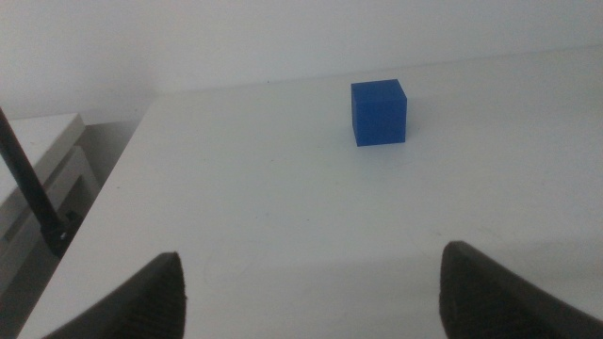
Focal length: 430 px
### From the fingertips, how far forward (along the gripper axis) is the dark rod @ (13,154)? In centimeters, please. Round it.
About 32 cm.

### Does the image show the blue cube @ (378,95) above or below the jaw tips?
Above.

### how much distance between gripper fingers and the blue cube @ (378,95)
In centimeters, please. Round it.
About 33 cm.

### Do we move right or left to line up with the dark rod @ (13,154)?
Left.

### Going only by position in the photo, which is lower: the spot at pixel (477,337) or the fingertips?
The spot at pixel (477,337).

